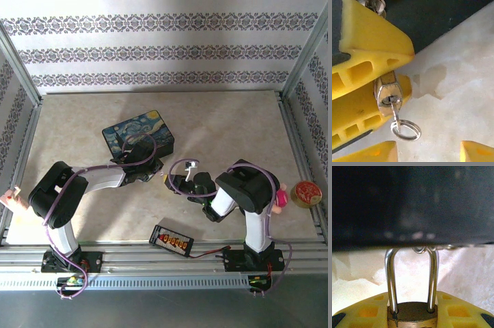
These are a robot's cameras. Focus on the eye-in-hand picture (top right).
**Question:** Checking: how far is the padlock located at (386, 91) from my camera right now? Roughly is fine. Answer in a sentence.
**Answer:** Judging by eye, the padlock located at (386, 91) is 0.11 m from the camera.

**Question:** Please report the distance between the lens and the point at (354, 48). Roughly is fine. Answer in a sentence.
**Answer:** From the lens, the point at (354, 48) is about 0.09 m away.

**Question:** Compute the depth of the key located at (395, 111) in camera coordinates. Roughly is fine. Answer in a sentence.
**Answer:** From the lens, the key located at (395, 111) is about 0.12 m away.

